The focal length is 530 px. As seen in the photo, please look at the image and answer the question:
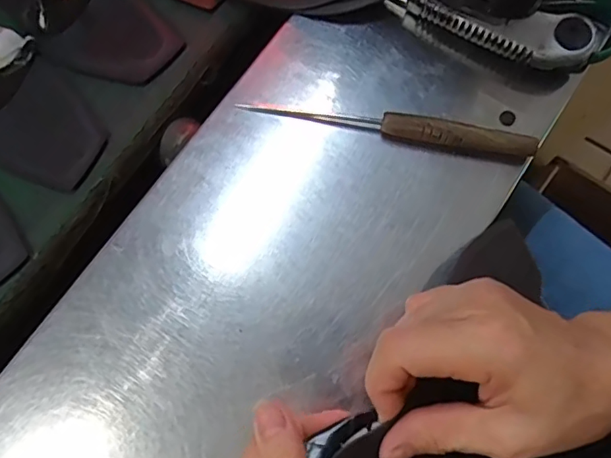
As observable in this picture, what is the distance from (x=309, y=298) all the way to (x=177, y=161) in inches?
5.11

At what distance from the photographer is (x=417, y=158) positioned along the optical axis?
0.35 meters

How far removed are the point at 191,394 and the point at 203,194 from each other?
0.411 ft

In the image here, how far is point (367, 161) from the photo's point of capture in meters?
0.35

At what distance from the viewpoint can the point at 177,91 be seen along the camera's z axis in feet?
1.28

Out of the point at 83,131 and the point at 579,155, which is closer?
the point at 83,131

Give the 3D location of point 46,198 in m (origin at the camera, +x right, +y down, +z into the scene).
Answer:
(-0.181, -0.021, 0.371)

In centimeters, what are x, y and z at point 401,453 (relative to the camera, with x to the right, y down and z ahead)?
(4.4, 10.3, 24.3)

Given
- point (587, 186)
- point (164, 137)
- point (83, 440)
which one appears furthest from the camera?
point (587, 186)

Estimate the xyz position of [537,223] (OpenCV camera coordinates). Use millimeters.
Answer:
(201, -4, 458)

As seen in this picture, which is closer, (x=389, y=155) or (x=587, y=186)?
(x=389, y=155)

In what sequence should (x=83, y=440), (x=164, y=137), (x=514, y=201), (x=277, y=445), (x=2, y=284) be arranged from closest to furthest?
(x=277, y=445) < (x=83, y=440) < (x=2, y=284) < (x=164, y=137) < (x=514, y=201)

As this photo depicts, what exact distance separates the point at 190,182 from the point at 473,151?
0.621ft

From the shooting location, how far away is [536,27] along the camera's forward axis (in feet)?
1.16

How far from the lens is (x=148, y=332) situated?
0.32m

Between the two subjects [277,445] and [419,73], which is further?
[419,73]

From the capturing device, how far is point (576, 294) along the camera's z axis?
15.96 inches

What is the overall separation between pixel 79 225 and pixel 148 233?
0.06 meters

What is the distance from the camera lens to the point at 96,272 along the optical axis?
0.34 meters

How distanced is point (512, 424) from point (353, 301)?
12.3 cm

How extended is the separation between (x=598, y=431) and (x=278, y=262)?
190 mm

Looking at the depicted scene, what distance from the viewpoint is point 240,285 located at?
1.084ft

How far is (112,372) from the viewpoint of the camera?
0.32 meters
